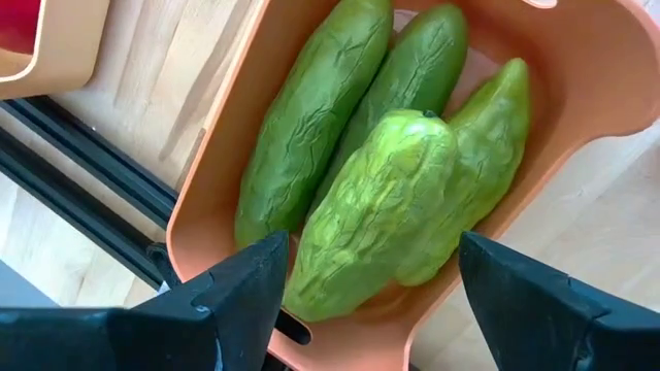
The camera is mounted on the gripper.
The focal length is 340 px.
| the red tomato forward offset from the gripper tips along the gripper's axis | 14 cm. |
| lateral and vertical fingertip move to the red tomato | Left 21 cm and up 8 cm. |
